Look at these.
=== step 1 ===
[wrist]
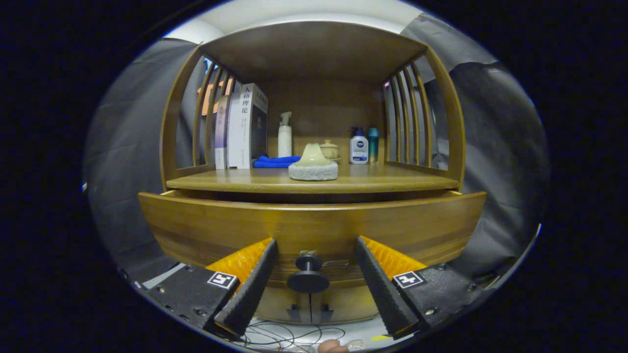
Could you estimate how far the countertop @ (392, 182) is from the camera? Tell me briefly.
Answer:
About 0.198 meters.
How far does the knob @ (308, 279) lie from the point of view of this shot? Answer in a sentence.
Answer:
It's about 0.100 meters away.
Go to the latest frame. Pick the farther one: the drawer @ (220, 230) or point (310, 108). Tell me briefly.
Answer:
Looks like point (310, 108).
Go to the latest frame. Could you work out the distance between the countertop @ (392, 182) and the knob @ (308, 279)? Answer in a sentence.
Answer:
I'd say 0.169 meters.
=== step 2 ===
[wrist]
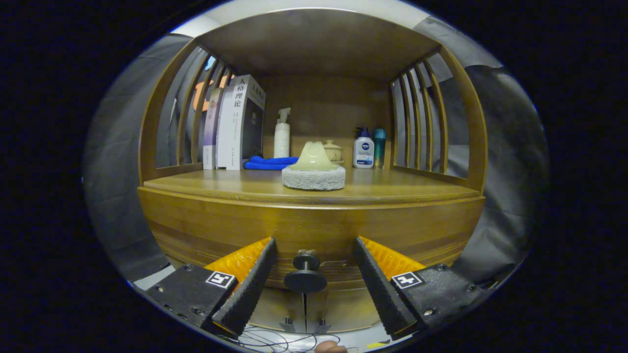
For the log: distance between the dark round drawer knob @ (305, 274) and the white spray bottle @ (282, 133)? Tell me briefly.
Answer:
Looks like 0.397 meters.
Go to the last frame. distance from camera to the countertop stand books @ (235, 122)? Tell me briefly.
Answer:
0.289 meters or so.
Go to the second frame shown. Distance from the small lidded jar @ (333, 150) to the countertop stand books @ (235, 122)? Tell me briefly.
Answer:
0.247 meters or so.
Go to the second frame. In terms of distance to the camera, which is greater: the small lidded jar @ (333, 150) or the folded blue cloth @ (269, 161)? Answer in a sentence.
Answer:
The farther one is the small lidded jar.
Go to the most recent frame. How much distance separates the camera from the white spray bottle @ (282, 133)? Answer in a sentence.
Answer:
I'd estimate 0.412 meters.
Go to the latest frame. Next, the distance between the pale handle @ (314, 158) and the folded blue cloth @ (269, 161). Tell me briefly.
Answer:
Just about 0.204 meters.
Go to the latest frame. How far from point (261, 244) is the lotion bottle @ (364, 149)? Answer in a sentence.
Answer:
The distance is about 0.404 meters.
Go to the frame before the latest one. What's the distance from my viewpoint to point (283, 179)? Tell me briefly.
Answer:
Looks like 0.225 meters.
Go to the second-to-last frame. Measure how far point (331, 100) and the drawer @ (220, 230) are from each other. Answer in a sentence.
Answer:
My estimate is 0.537 meters.
